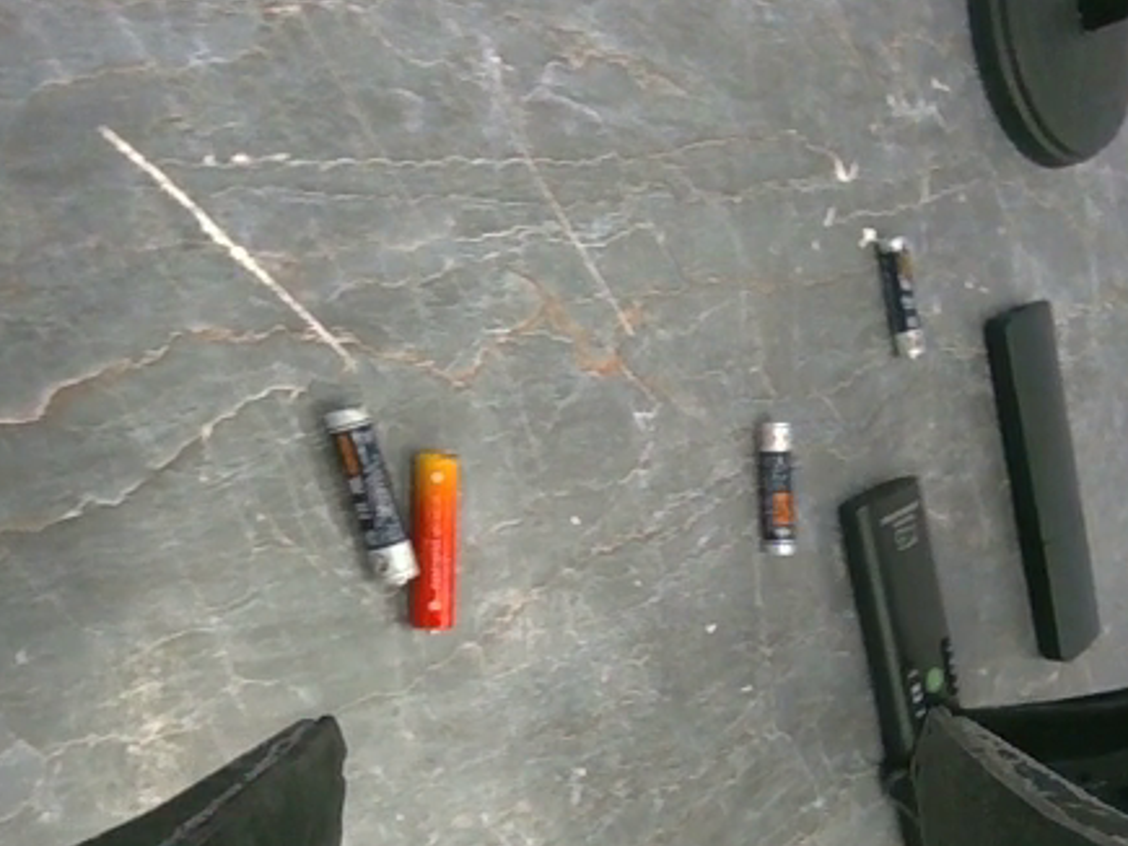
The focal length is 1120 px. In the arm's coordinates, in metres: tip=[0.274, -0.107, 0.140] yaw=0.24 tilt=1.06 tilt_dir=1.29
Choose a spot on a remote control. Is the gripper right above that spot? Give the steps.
Remote control: at (1043, 476)
Going straight down, the gripper lands at: (243, 671)
Gap right in the picture ≈ 0.333 m
Gap up in the picture ≈ 0.062 m
Picture right, in the arm's axes = (cos(yaw), sin(yaw)) = (cos(0.24), sin(0.24)) = (0.971, 0.238)
Picture up, in the arm's axes = (-sin(yaw), cos(yaw)) = (-0.238, 0.971)
Move = gap right × picture right + gap up × picture up = 0.333 × (0.971, 0.238) + 0.062 × (-0.238, 0.971) = (0.309, 0.139) m
Goal = tip + move = (0.274, -0.107) + (0.309, 0.139) = (0.583, 0.032) m
Distance to move = √(0.309² + 0.139²) = 0.339 m
Lined up (within 0.02 m)? 0.339 ≥ 0.02, so no
